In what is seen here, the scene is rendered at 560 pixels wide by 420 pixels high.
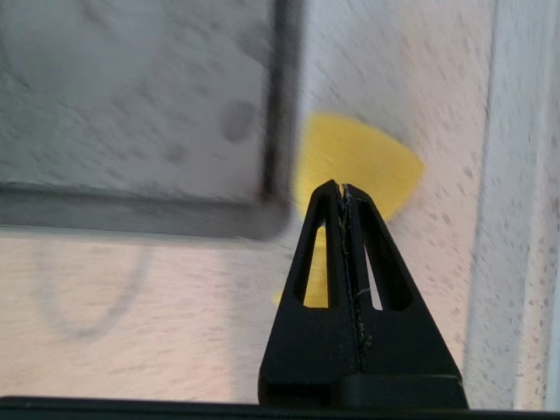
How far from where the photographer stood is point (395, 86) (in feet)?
0.68

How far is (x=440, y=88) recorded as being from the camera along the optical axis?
0.21 m

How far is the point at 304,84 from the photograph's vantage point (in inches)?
8.14

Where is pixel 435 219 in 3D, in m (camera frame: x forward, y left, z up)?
(0.208, -0.088, -0.005)

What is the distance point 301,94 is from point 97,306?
154 mm

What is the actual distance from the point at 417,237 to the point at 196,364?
138 mm

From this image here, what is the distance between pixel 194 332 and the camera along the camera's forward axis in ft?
0.66

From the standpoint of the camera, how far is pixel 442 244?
0.681 ft

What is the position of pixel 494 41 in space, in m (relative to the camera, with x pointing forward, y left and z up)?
(0.208, -0.124, 0.097)

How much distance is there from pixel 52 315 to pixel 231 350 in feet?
0.30

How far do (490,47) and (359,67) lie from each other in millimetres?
79

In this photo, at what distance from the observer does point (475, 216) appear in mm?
208

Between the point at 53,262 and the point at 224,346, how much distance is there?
0.10m

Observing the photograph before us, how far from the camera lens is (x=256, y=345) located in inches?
7.94

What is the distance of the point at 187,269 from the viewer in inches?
7.90

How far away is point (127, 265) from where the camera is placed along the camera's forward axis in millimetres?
199

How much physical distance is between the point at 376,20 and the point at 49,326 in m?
0.24

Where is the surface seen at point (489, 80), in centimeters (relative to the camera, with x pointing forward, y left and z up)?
(20.9, -12.1, 7.5)
